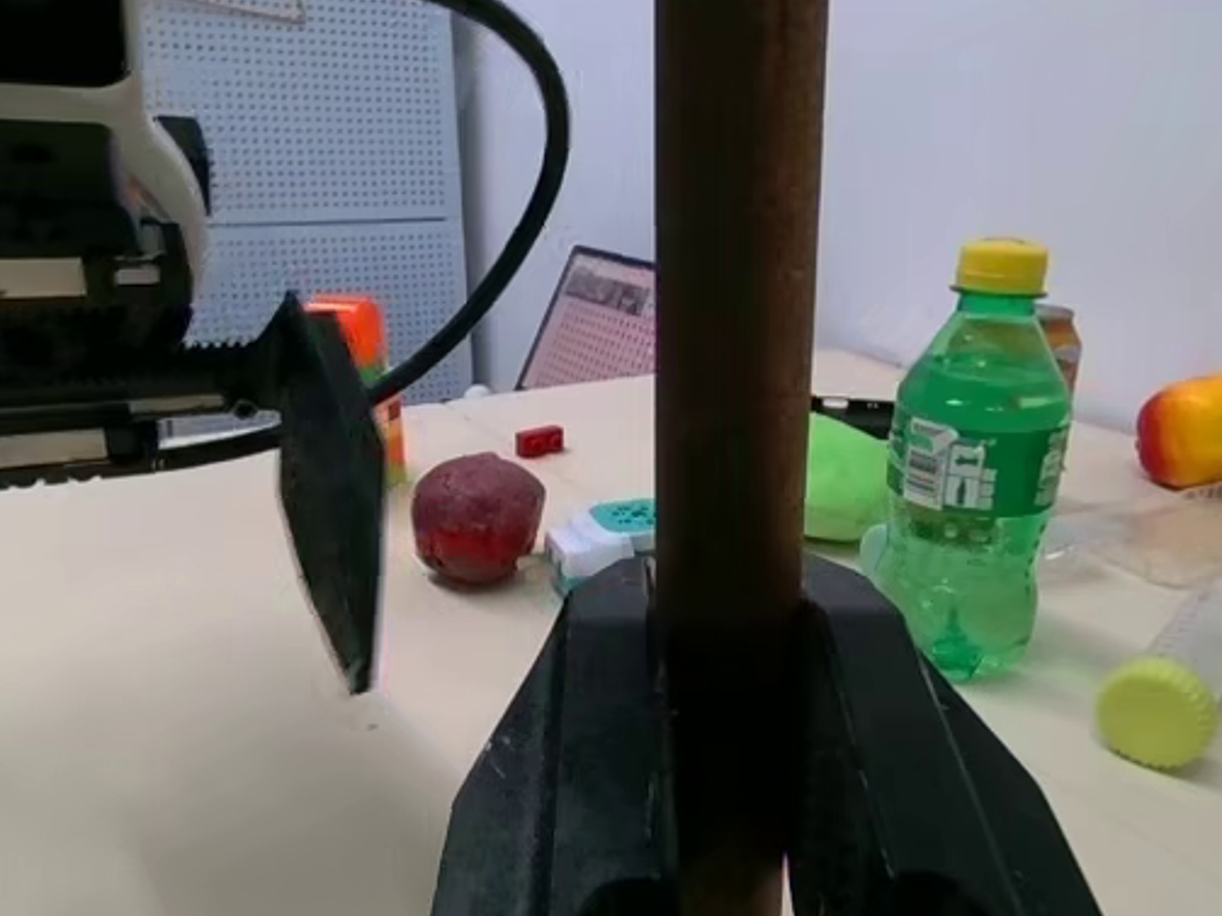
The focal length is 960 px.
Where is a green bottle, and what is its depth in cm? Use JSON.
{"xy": [980, 431], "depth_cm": 33.1}
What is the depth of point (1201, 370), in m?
0.637
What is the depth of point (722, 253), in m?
0.072
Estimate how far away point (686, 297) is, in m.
0.074
